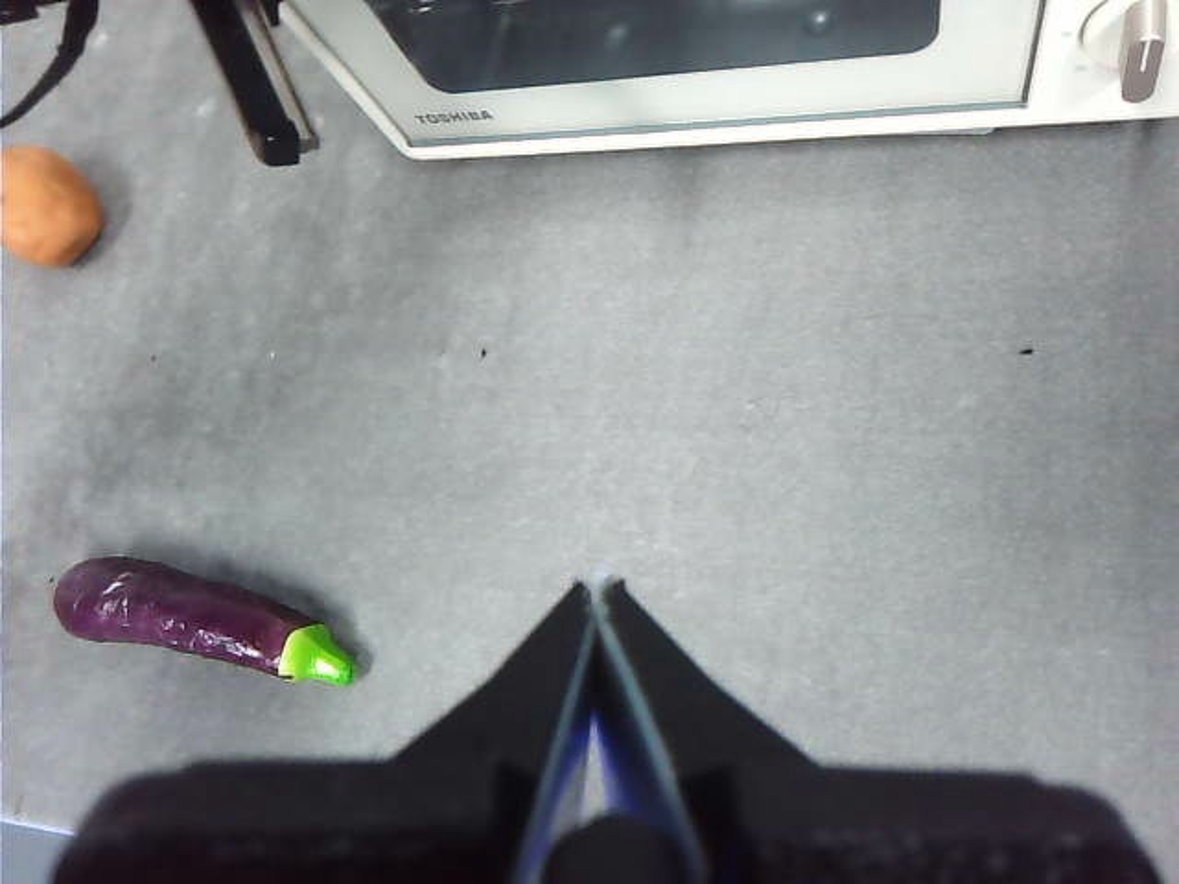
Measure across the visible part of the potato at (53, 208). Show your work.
Physical size ≈ 7.2 cm
Endpoints: (53, 151), (53, 266)
Size in pixels = 266 - 151 = 115 px
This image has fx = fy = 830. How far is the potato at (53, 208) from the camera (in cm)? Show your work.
Depth = focal length * physical size / size in pixels = 830 * 7.2 / 115 = 52.0 cm
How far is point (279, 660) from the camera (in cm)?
37.4
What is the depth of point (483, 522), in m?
0.39
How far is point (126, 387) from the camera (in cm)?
48.9
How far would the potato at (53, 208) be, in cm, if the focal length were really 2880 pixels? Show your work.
Depth = focal length * physical size / size in pixels = 2880 * 7.2 / 115 = 180.3 cm
